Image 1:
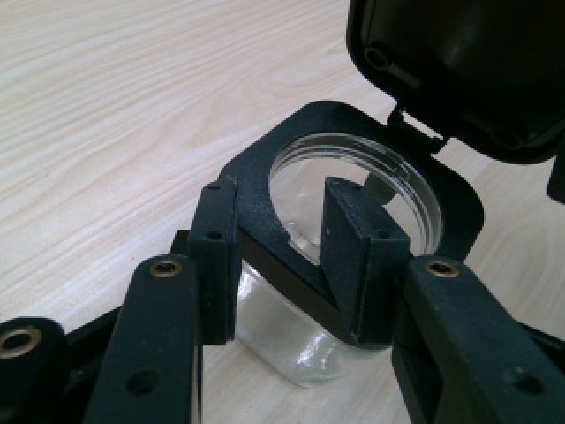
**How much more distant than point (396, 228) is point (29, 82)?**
by 5.8 inches

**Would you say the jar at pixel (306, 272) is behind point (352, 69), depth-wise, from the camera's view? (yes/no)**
No

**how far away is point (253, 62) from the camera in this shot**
Around 11.5 inches.

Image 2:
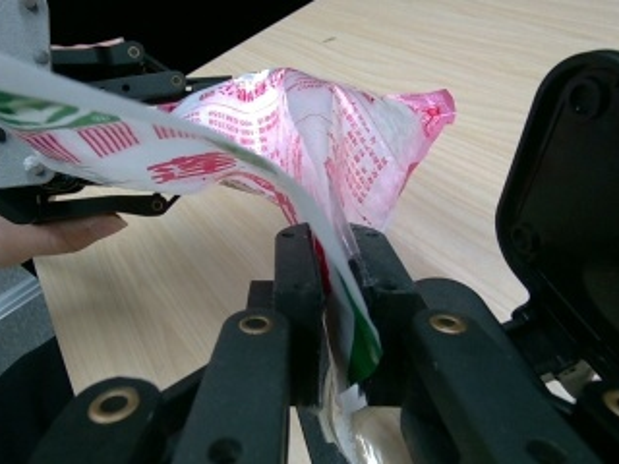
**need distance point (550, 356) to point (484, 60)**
Around 12.9 inches, point to point.

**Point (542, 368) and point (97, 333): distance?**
Around 10.6 inches.

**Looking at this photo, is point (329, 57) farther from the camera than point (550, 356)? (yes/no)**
Yes

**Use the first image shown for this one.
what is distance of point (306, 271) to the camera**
Close to 3.7 inches.

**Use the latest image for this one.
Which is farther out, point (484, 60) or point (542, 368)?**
The more distant is point (484, 60).

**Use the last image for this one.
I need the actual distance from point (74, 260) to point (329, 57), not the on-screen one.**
Estimated: 12.8 inches.

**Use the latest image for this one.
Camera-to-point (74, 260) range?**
Estimated at 13.4 inches.

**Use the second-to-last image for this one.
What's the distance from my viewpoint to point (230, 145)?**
Maybe 9.4 inches.

